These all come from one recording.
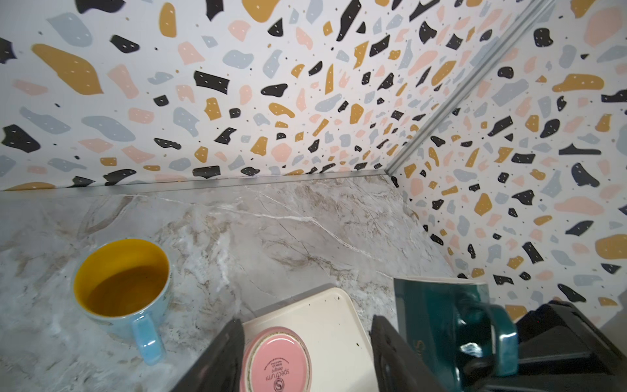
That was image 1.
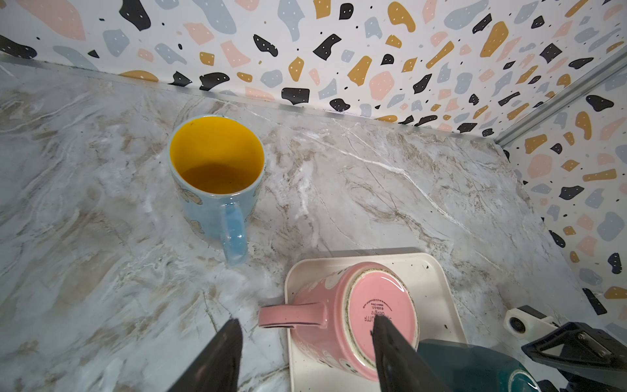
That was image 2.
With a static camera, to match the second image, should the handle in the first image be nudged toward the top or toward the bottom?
Toward the top
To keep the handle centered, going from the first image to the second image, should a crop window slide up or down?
Up
